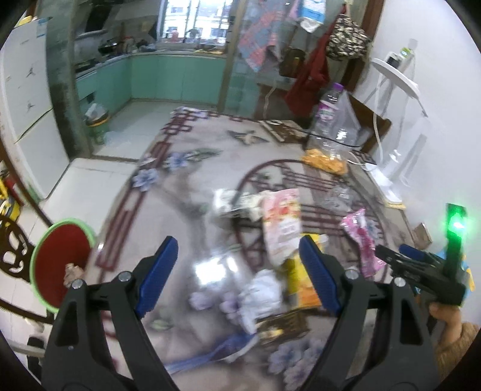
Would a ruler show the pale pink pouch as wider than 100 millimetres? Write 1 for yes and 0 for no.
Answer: 0
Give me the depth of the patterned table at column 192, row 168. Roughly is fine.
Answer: 424 millimetres
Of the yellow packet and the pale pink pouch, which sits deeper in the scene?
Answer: the pale pink pouch
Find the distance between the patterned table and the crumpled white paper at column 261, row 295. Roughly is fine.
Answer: 314 millimetres
